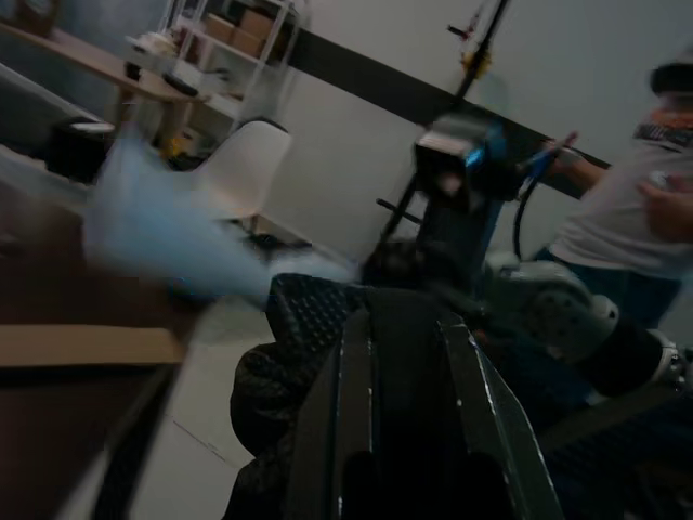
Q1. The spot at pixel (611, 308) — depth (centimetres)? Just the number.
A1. 32.8

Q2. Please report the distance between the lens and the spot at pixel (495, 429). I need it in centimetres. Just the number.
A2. 6.8

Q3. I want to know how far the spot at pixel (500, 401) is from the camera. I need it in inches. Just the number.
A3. 2.9

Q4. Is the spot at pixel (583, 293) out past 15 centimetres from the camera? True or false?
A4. True.

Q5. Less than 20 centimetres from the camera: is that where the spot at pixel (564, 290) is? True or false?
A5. False.

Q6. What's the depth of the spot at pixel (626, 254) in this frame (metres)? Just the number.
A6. 0.986

